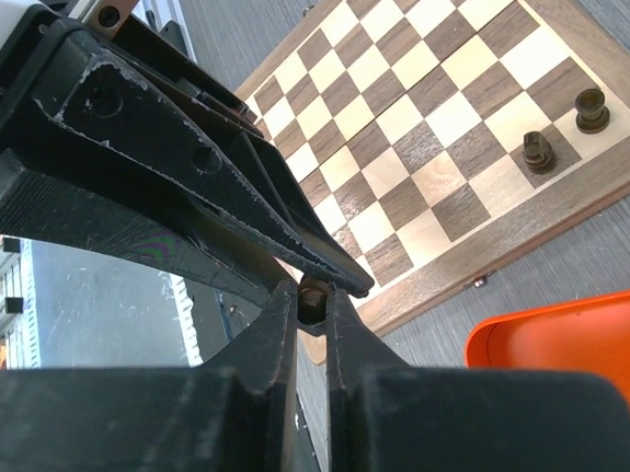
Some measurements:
The surface at (x=309, y=229) or the surface at (x=41, y=137): which one is farther away from the camera?
The surface at (x=309, y=229).
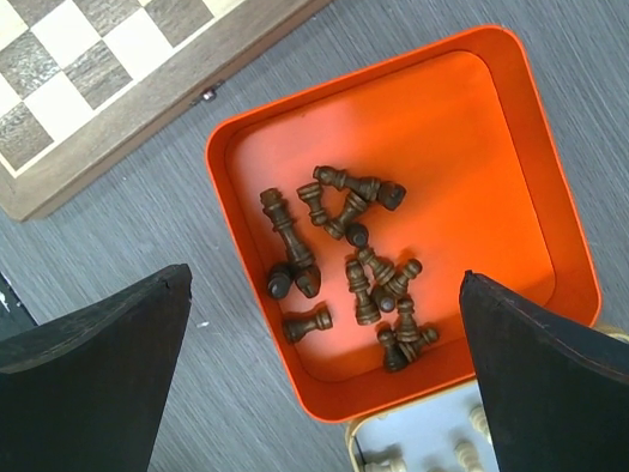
The surface at (x=35, y=260) or the surface at (x=231, y=2): which one is farther away from the camera?
The surface at (x=35, y=260).
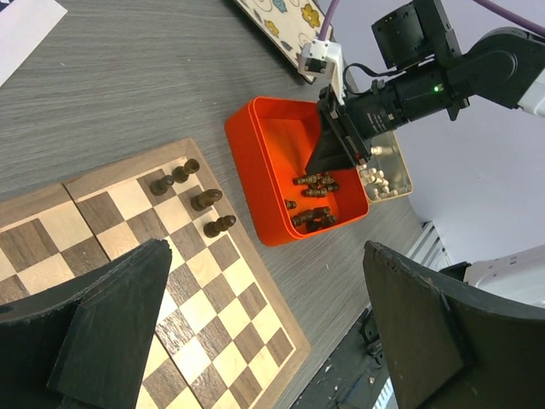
The surface at (x=377, y=308) or the surface at (x=415, y=235): which one is farther away from the camera?
The surface at (x=415, y=235).
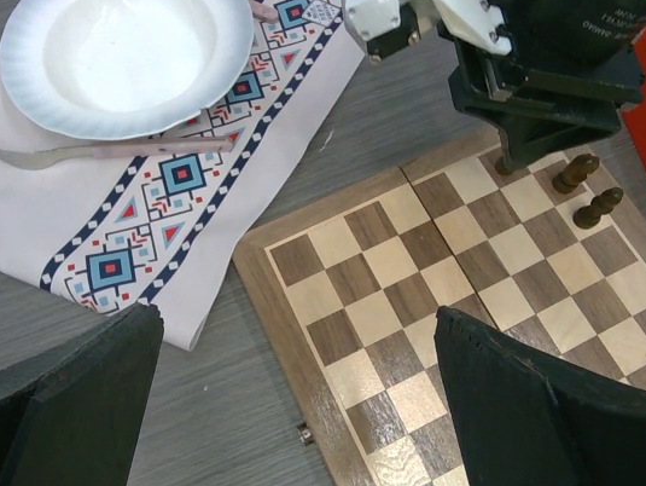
The surface at (x=297, y=53) or the surface at (x=315, y=411): which one is farther away from the camera?
The surface at (x=297, y=53).
